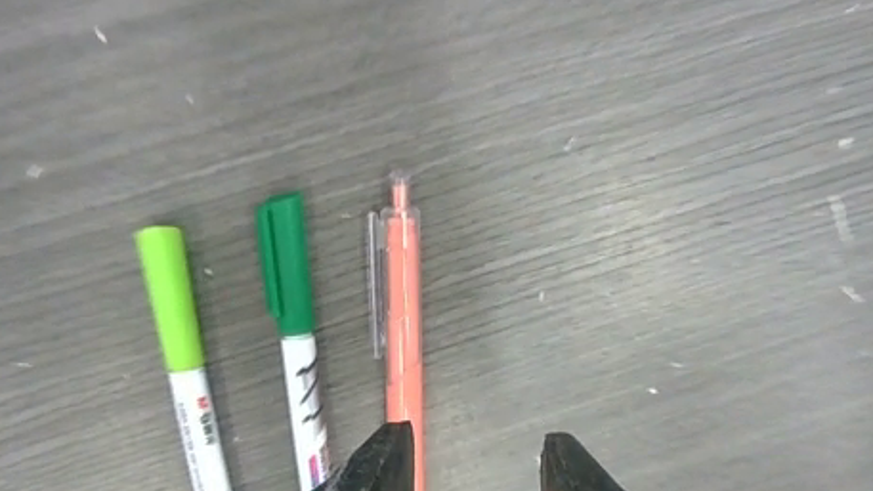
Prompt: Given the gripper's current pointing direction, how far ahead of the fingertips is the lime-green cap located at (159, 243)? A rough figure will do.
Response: 7 centimeters.

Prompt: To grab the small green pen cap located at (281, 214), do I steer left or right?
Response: Left.

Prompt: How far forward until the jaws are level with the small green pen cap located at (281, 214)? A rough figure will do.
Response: 8 centimeters.

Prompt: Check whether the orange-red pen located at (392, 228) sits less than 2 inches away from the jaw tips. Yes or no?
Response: No.

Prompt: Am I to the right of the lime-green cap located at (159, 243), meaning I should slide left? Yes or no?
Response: Yes.

